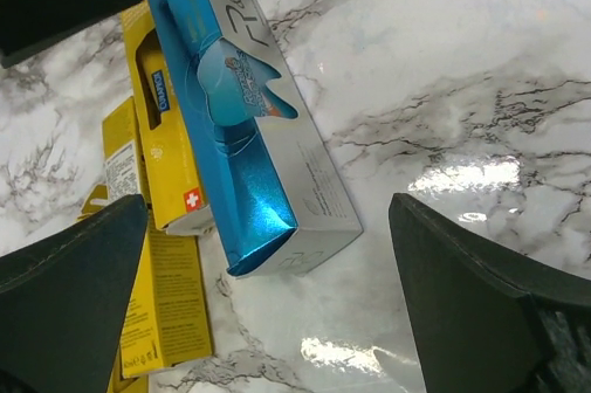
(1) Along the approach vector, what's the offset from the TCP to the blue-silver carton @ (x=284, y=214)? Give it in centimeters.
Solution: around 1.5 centimeters
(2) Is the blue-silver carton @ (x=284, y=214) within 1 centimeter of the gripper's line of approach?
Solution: nope
